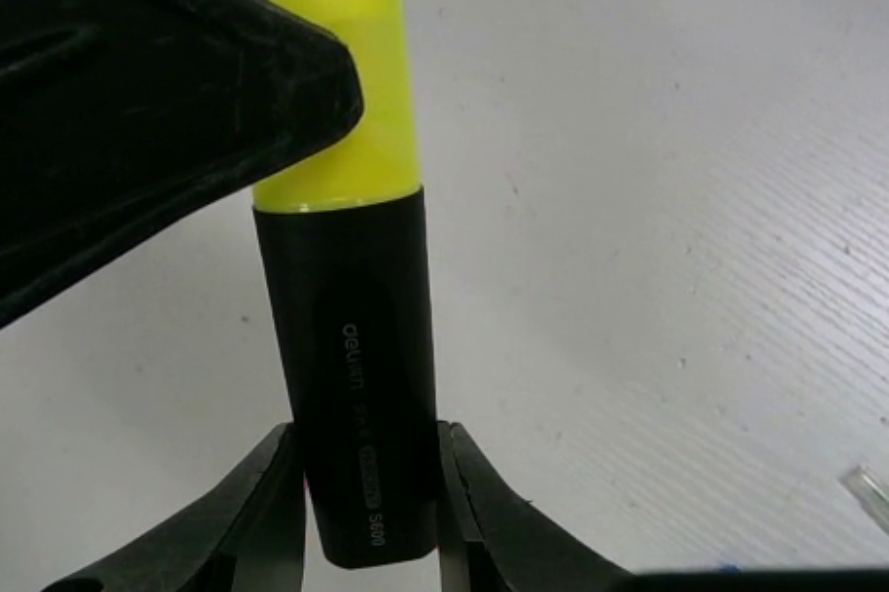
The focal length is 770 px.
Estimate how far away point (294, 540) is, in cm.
12.1
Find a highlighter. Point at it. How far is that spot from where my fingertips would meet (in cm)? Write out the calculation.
Where the fingertips would meet: pixel (373, 440), depth ~ 14.9 cm
Highlighter: pixel (343, 219), depth ~ 11.9 cm
Forward = object depth - fingertip depth = 11.9 - 14.9 = -3.0 cm
Right of the fingertips ~ -0.4 cm
Down from the fingertips ~ -3.8 cm
Straight-line distance = sqrt(forward**2 + right**2 + down**2) = sqrt((-3.0)**2 + (-0.4)**2 + (-3.8)**2) = 4.9 cm
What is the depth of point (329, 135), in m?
0.105
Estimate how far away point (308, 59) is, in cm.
9.7
